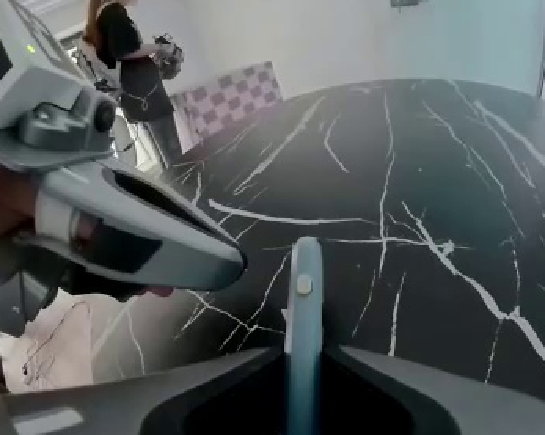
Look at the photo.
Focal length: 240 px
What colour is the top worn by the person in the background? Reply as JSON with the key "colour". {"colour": "black"}
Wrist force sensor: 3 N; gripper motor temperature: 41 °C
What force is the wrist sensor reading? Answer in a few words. 3 N
hey which is further back, the spot at pixel 365,171 or the spot at pixel 208,93 The spot at pixel 208,93.
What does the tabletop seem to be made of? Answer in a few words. Marble or a marble-look material
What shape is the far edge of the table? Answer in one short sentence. The far edge of the table is curved.
Find the depth of the spot near 305,339. 9.6 cm.
